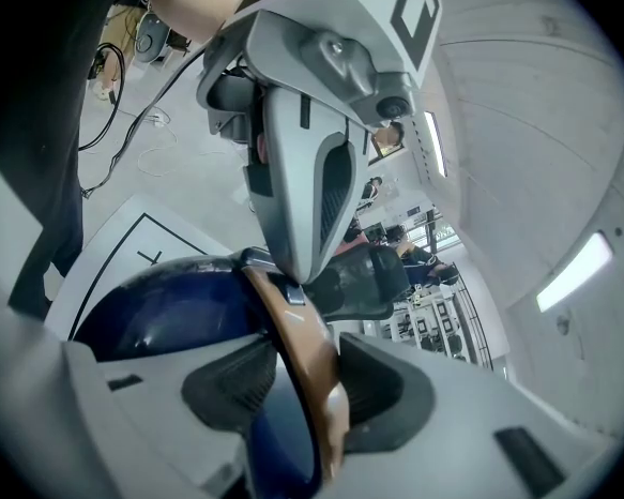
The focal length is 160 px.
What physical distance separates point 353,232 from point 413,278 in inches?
38.36

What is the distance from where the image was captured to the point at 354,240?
7.226ft

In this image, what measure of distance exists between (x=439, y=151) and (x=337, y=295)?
9.466 feet

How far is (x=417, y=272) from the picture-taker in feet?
4.734

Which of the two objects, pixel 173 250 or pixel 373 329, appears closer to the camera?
pixel 173 250

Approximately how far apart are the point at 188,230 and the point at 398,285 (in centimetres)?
94.7

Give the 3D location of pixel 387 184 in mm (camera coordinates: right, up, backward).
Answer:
(2110, 1813, -4117)

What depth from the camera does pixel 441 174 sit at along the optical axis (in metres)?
2.348

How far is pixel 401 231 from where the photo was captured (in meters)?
5.332

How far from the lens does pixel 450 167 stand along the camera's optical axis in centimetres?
234.1

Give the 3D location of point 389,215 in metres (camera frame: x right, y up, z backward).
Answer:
(2.470, 1.094, -4.874)

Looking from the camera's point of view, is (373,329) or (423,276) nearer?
(423,276)

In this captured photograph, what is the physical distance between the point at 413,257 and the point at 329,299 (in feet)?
3.380

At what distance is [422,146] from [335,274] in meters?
4.254

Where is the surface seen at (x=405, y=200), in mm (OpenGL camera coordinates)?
(2837, 1502, -4462)

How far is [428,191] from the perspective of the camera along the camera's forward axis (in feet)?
12.856

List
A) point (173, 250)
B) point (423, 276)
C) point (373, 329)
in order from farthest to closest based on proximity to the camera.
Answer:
point (373, 329) > point (423, 276) > point (173, 250)

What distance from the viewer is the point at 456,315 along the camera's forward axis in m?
2.231

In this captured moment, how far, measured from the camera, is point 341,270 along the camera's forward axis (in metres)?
1.080

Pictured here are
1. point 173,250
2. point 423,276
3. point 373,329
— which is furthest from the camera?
point 373,329

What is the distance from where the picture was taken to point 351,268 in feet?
3.449

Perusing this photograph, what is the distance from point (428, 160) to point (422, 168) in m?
0.414
